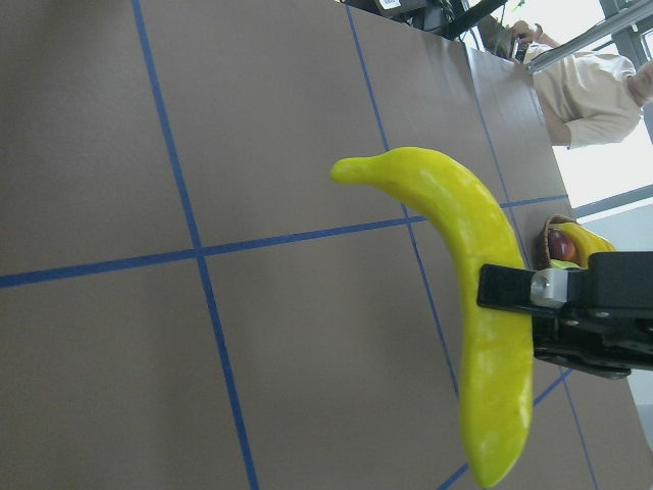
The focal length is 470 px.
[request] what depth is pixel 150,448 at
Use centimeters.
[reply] 43.0 cm
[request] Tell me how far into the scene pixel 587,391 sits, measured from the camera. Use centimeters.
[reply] 110.1 cm
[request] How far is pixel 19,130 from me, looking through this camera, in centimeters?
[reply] 42.4 cm
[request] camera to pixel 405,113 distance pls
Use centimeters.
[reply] 87.0 cm
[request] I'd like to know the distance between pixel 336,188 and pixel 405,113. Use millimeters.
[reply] 273 mm
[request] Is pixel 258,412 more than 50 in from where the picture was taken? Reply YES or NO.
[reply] NO
